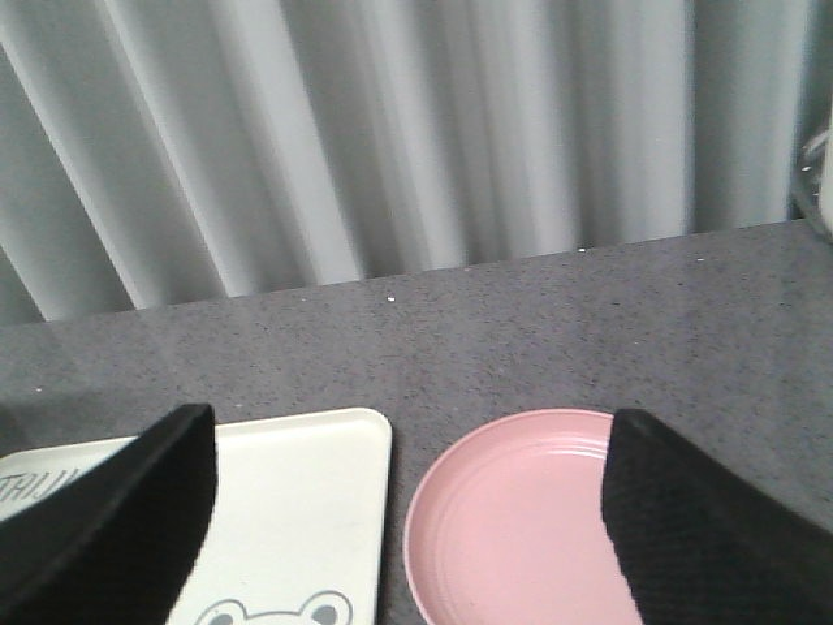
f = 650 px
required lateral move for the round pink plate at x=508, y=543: right
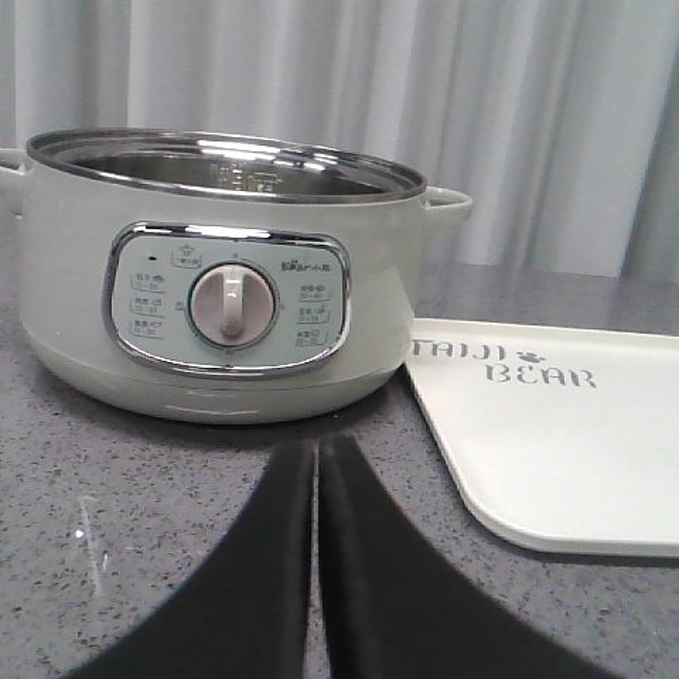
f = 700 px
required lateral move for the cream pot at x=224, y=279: left
